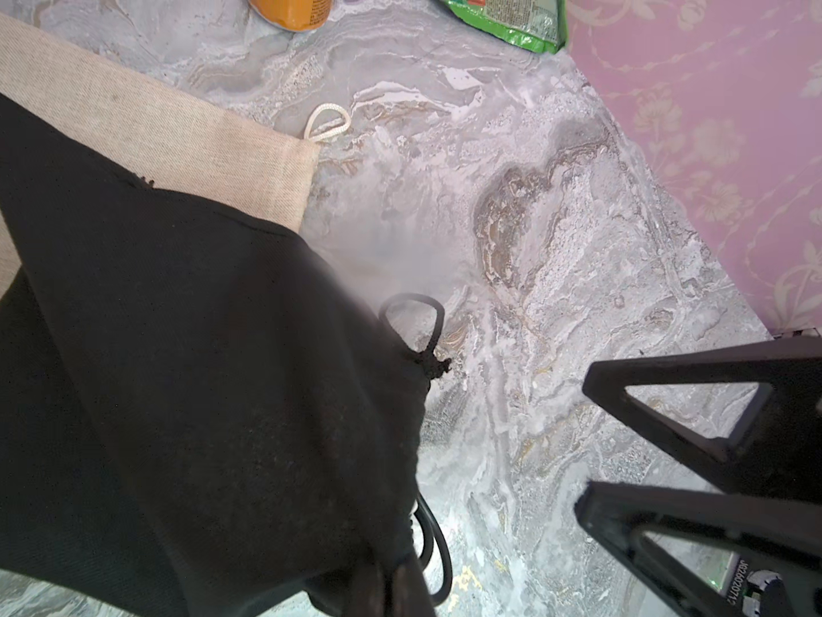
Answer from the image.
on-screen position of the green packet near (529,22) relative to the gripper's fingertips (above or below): Above
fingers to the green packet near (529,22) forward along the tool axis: 38 cm
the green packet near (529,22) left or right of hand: Right
